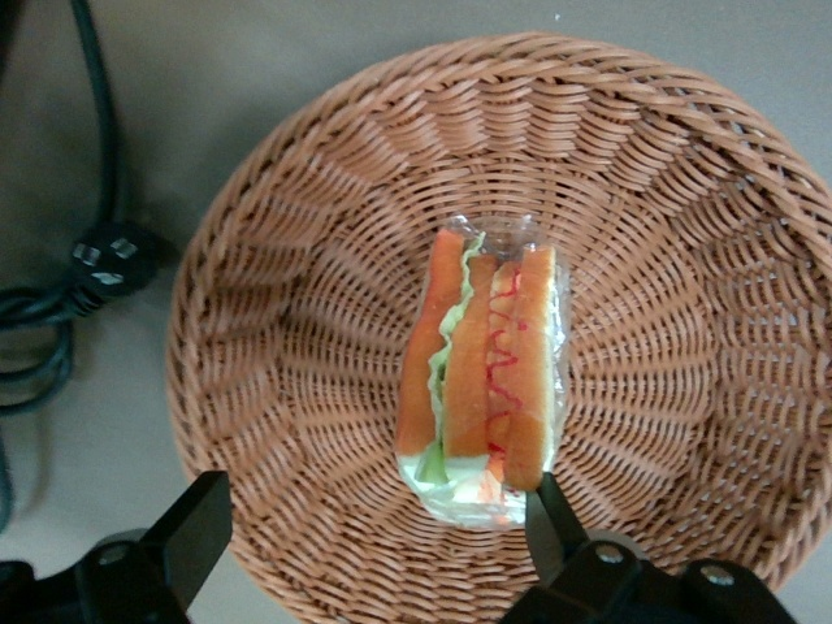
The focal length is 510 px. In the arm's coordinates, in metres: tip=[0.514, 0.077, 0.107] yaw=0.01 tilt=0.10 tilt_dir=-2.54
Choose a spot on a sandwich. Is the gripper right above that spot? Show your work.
Sandwich: at (488, 371)
Going straight down, the gripper lands at: (411, 377)
Error right in the picture ≈ 0.033 m
Error up in the picture ≈ 0.037 m
Picture right, in the arm's axes = (cos(yaw), sin(yaw)) = (cos(0.01), sin(0.01)) = (1.000, 0.010)
Picture up, in the arm's axes = (-sin(yaw), cos(yaw)) = (-0.010, 1.000)
Move = error right × picture right + error up × picture up = 0.033 × (1.000, 0.010) + 0.037 × (-0.010, 1.000) = (0.033, 0.037) m
Goal = tip + move = (0.514, 0.077) + (0.033, 0.037) = (0.547, 0.114) m
Length of the move = √(0.033² + 0.037²) = 0.050 m
Lined up (within 0.02 m)? 0.050 ≥ 0.02, so no
